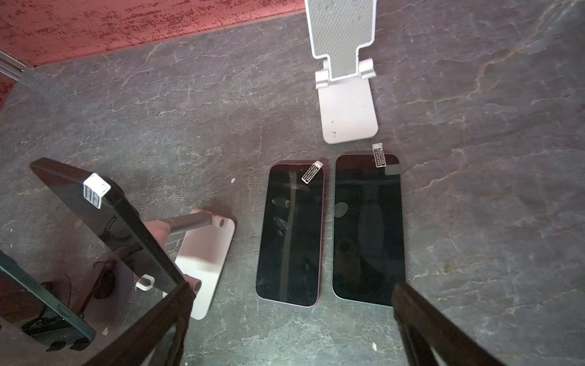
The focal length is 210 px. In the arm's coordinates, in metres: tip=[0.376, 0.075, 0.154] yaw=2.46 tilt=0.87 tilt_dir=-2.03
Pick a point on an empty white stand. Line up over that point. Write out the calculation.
Empty white stand: pixel (347, 105)
Going straight down, the gripper lands at: (323, 280)
Offset right in the image ≈ 0.044 m
Offset up in the image ≈ 0.197 m
Image right, in the arm's axes = (cos(yaw), sin(yaw)) = (cos(2.46), sin(2.46)) = (-0.777, 0.630)
Image up, in the arm's axes = (-sin(yaw), cos(yaw)) = (-0.630, -0.777)
Move = offset right · image right + offset up · image up = 0.044 · (-0.777, 0.630) + 0.197 · (-0.630, -0.777) = (-0.158, -0.125) m
Goal = tip + move = (0.376, 0.075) + (-0.158, -0.125) = (0.218, -0.050) m
Length of the move = √((-0.158)² + (-0.125)²) = 0.201 m
Lined up already (within 0.02 m)? 0.201 ≥ 0.02, so no
